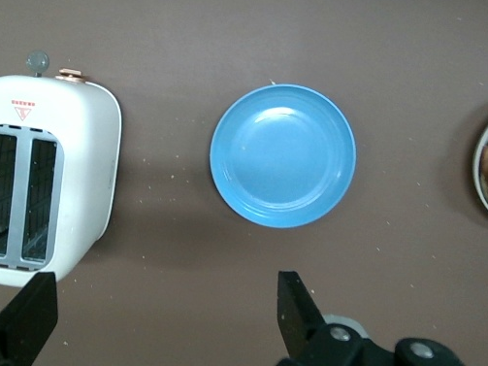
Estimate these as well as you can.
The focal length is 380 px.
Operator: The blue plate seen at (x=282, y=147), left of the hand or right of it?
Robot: right
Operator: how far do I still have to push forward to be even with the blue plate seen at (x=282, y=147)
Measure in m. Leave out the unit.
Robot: 0.371
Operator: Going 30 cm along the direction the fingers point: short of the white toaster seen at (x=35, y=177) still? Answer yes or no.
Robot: no
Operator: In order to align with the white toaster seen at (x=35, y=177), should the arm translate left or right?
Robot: left
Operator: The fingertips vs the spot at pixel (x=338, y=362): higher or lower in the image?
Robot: higher
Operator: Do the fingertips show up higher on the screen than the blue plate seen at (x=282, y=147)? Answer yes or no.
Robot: no
